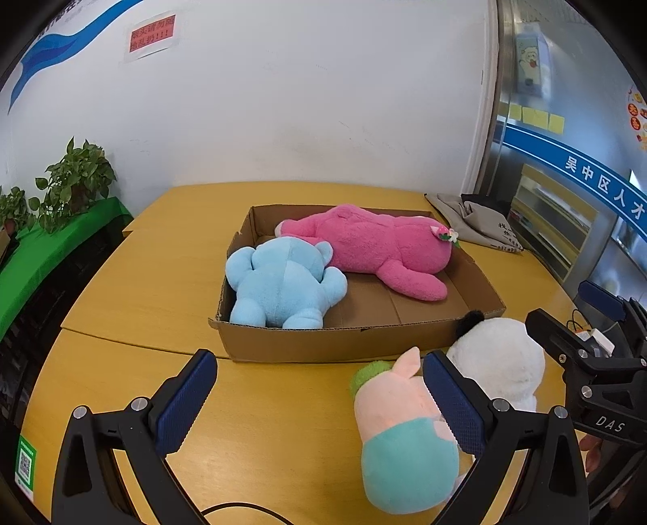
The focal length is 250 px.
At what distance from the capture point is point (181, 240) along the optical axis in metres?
0.566

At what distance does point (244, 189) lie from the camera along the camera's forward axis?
2.793 feet

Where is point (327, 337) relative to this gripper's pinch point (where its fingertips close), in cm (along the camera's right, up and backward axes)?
(0.9, -3.6, -16.0)

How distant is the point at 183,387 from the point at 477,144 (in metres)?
1.239

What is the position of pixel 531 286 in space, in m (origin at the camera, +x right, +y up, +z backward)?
(0.603, -0.026, -0.518)

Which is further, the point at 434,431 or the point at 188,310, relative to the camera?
the point at 188,310

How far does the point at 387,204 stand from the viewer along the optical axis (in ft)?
2.687

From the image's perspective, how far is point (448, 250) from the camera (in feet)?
1.452

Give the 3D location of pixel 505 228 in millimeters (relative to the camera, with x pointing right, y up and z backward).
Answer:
(670, 179, -701)

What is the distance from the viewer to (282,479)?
21.0cm

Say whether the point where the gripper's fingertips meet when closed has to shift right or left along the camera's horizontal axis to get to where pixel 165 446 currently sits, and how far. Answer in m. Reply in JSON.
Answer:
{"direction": "left", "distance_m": 0.050}

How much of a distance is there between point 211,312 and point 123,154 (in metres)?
1.006

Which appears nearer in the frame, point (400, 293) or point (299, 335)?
point (299, 335)

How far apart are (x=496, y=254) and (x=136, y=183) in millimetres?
1464

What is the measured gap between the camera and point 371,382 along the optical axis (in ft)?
0.780

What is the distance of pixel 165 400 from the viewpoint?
0.217ft

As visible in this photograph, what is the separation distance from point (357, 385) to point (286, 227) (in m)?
0.350

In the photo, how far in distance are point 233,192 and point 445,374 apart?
0.899m

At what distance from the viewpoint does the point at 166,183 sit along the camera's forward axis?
2.918ft

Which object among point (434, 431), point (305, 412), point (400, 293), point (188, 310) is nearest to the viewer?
point (434, 431)

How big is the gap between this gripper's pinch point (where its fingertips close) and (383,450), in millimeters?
134

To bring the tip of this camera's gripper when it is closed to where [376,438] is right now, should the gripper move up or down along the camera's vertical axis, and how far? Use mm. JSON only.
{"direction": "down", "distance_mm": 111}

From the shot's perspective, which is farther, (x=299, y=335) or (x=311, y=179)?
(x=311, y=179)

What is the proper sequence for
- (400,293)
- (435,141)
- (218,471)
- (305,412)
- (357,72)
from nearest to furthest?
(218,471)
(305,412)
(400,293)
(357,72)
(435,141)

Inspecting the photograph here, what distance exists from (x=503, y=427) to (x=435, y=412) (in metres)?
0.175

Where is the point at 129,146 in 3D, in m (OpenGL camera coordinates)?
(-0.841, 0.583, -0.741)

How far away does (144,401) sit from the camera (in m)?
0.063
